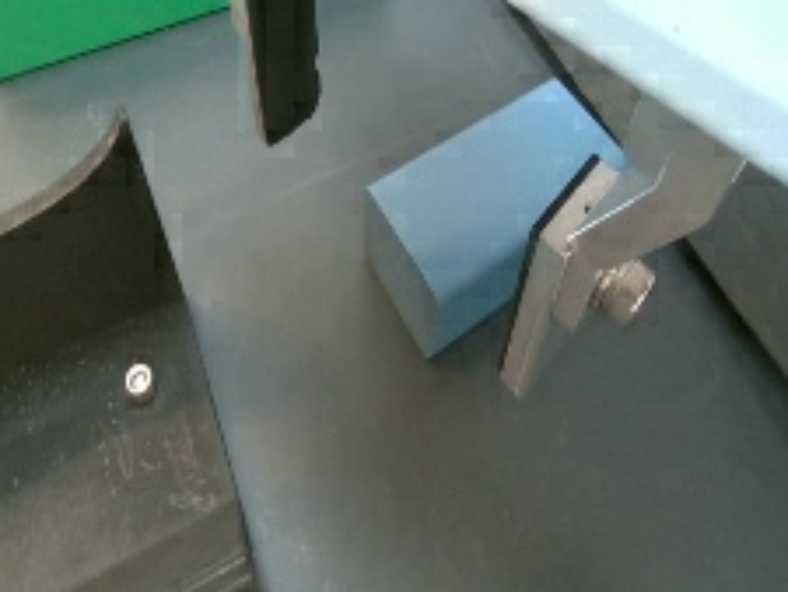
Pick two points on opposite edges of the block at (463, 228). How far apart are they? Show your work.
Real size ≈ 10.4 cm
Edges: (384, 282), (605, 135)
Size in pixels = sqrt((605 - 384)^2 + (282 - 135)^2) = 265 px
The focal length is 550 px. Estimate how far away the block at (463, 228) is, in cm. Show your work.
Distance from the camera = focal length * real size / size in pixels = 550 * 10.4 / 265 = 21.6 cm
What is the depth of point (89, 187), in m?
0.172
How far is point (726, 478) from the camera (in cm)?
20.0
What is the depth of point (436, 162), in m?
0.221
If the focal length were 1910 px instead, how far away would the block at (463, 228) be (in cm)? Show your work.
Distance from the camera = focal length * real size / size in pixels = 1910 * 10.4 / 265 = 75.0 cm
